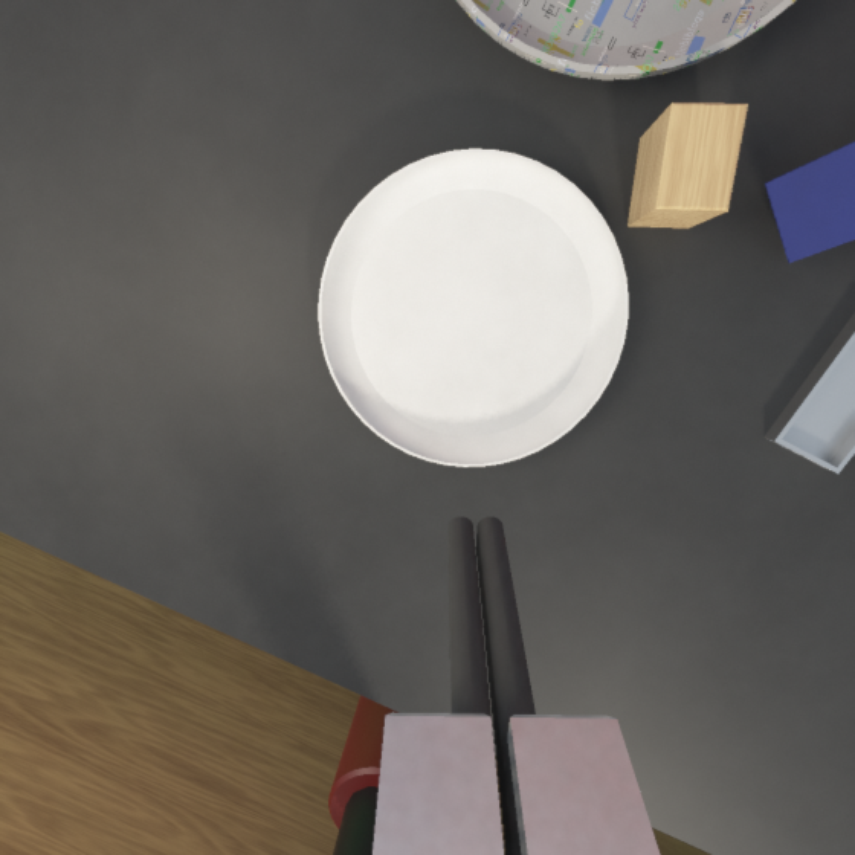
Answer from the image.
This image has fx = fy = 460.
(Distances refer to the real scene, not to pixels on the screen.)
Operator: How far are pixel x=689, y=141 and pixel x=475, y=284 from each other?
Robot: 13.0 cm
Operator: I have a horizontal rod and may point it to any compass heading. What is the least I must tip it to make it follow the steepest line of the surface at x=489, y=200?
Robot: 0 deg
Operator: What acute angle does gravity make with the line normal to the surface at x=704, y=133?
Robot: 0 deg
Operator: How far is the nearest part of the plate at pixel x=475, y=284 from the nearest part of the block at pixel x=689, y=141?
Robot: 1.5 cm
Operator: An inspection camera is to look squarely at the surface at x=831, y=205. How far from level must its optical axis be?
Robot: 59 deg
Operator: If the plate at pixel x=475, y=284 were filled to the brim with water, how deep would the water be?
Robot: 1.5 cm
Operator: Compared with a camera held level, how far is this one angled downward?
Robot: 76 deg
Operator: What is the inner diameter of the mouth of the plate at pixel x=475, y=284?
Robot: 18.8 cm
